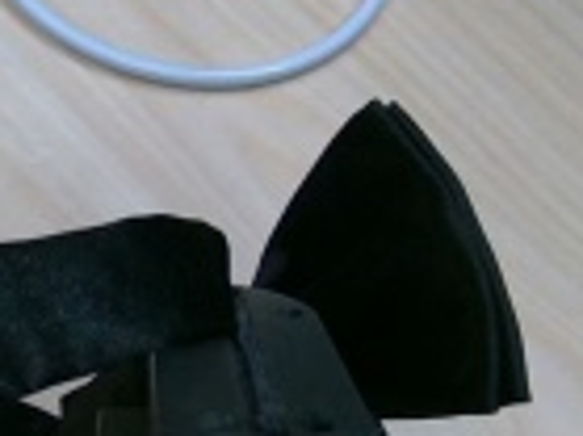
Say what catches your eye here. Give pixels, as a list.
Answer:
- black bow tie (392, 253)

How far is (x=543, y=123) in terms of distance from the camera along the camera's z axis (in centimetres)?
29.7

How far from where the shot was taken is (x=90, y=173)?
0.244 metres

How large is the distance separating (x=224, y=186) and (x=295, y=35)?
5.8cm

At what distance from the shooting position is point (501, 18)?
0.312m

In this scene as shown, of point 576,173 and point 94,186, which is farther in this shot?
point 576,173

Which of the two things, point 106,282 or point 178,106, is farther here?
point 178,106

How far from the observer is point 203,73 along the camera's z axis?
0.264 meters

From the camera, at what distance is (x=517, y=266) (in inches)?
10.67

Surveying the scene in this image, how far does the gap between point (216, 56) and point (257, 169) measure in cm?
3.8

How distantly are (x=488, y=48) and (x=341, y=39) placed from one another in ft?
0.164

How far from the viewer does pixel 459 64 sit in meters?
0.298

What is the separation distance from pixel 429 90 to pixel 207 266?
0.201 meters

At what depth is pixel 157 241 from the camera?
0.316 ft

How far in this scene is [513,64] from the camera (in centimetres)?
30.4

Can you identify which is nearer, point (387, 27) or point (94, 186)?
point (94, 186)

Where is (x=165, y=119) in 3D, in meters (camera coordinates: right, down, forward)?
(-0.036, -0.028, 0.259)

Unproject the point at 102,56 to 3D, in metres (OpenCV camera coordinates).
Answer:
(-0.054, -0.046, 0.258)
